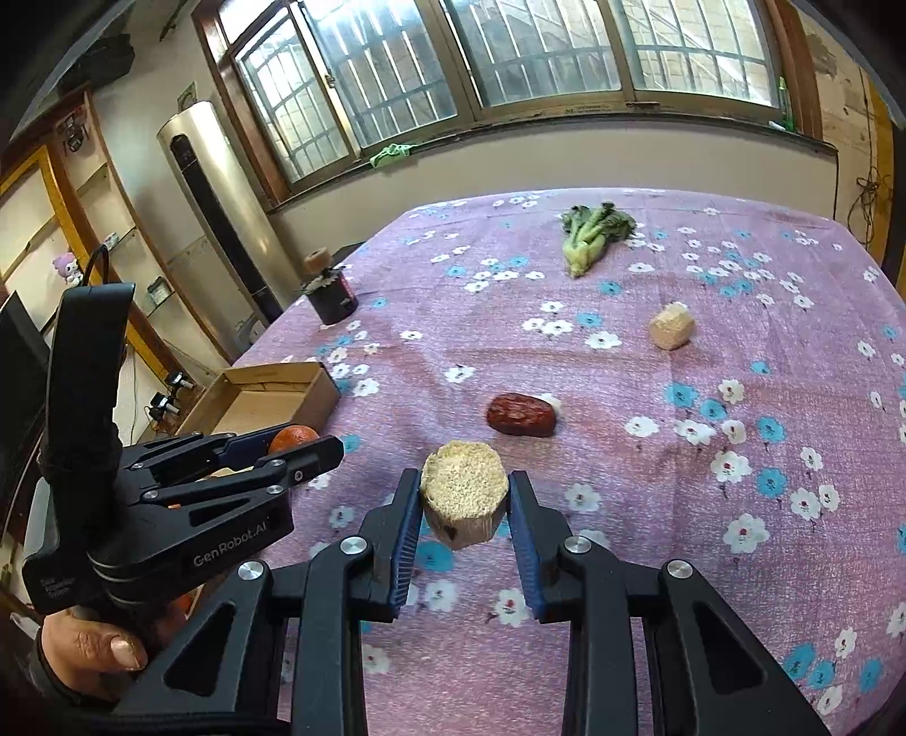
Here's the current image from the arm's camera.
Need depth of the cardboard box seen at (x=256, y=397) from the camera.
0.36 metres

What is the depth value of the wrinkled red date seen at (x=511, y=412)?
0.21 metres

